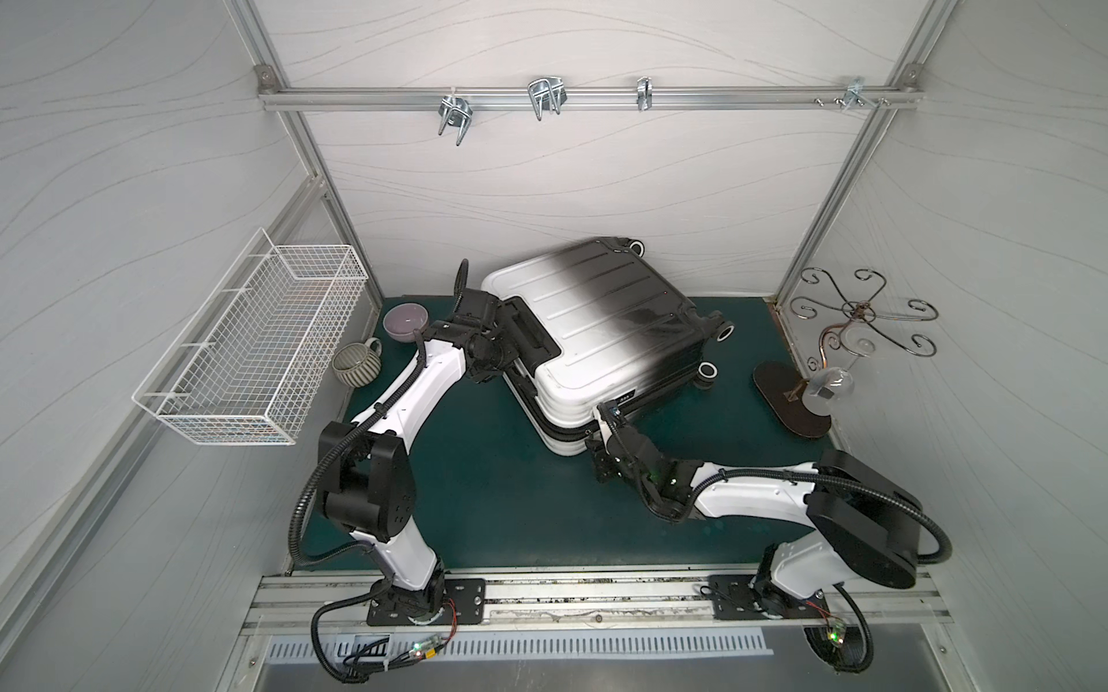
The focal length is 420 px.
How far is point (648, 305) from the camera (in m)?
0.92
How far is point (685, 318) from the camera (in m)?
0.89
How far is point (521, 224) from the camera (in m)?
1.09
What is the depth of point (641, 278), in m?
0.96
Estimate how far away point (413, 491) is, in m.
0.51
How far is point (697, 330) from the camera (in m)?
0.87
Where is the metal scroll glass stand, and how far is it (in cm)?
(776, 384), 106.7 cm
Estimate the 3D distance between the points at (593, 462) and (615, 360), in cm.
19.4
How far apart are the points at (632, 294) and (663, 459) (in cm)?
38.9
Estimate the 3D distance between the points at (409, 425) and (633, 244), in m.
0.77
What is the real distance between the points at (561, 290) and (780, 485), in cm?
57.4
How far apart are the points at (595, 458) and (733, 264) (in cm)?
73.9
